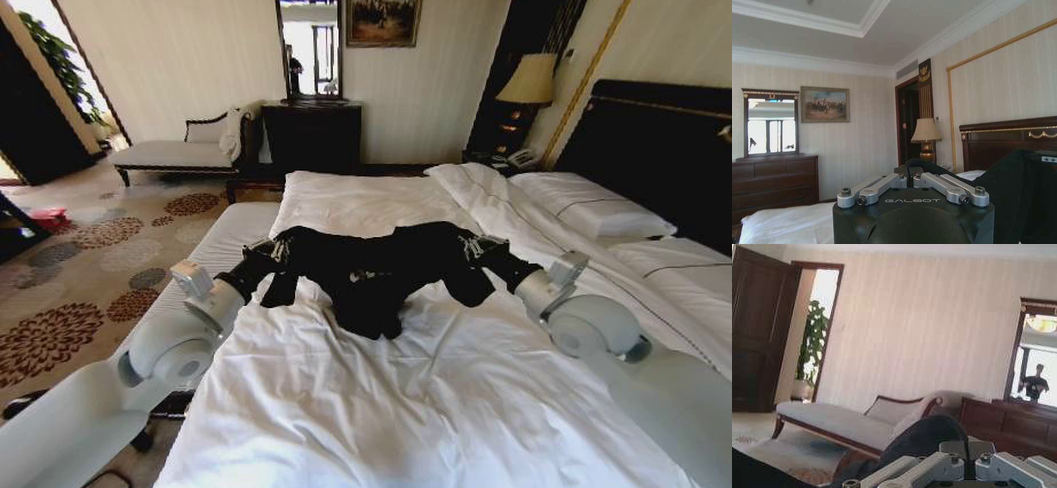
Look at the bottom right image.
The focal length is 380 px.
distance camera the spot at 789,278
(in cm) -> The spot at 789,278 sits about 516.4 centimetres away.
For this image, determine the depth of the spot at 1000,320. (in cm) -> Maybe 359.1 centimetres.
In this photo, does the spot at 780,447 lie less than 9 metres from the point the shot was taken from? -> yes
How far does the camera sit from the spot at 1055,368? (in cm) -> Approximately 322.6 centimetres.
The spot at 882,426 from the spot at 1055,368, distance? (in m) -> It comes to 1.721 metres.
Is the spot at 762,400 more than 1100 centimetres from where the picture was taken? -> no
